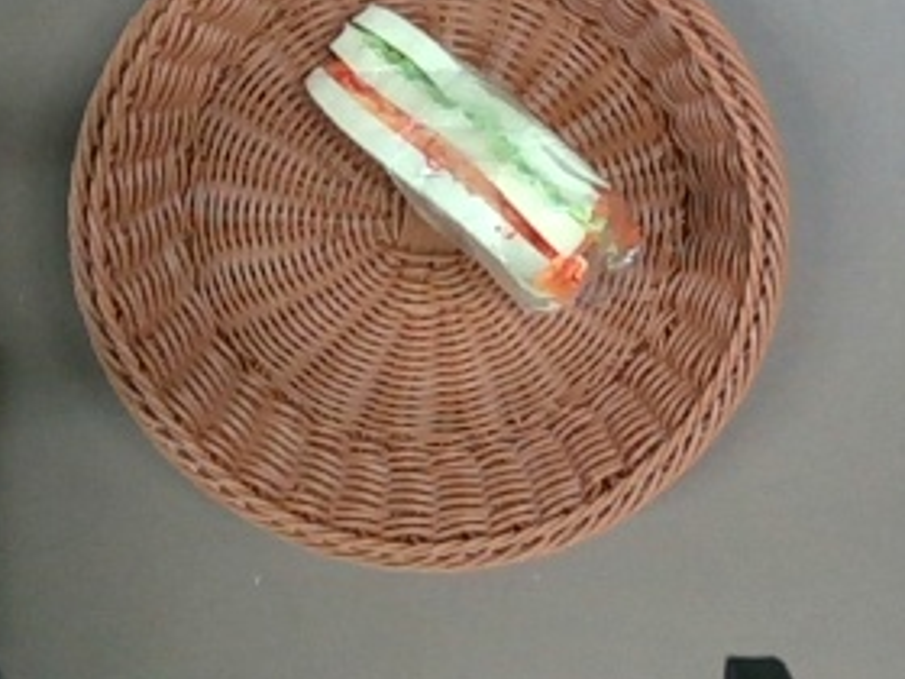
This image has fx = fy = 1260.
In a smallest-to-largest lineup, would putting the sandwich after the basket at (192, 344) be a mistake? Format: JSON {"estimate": "yes"}
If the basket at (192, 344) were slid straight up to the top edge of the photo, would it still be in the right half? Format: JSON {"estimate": "no"}
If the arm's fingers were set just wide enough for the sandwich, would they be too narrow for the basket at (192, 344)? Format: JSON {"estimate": "yes"}
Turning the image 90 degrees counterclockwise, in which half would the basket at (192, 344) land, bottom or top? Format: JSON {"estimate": "bottom"}
